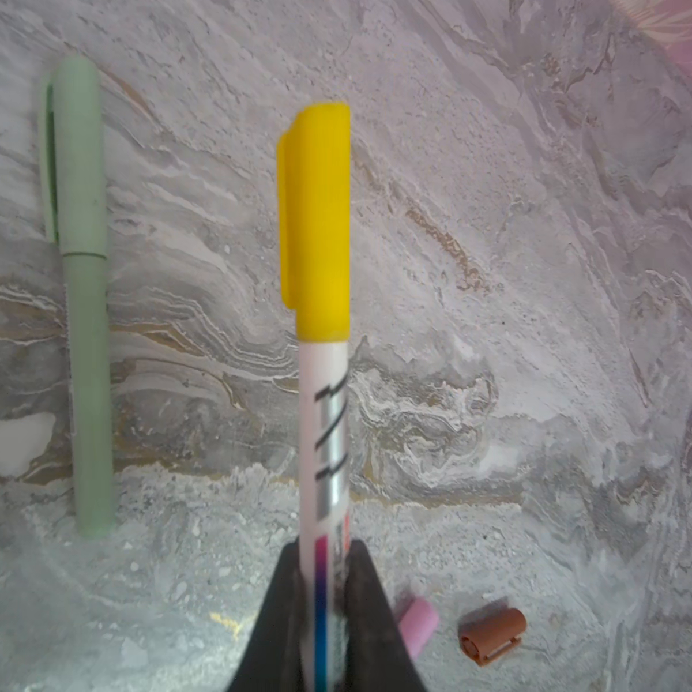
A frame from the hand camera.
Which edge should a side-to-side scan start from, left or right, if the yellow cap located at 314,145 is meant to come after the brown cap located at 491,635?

right

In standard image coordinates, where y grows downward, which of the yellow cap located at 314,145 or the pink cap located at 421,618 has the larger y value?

the pink cap

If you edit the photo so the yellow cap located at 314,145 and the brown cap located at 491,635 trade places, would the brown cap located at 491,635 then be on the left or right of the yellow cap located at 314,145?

left

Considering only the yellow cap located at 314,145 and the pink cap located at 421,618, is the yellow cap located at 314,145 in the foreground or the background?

the foreground

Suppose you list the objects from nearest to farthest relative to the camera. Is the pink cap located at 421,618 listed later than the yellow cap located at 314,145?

yes

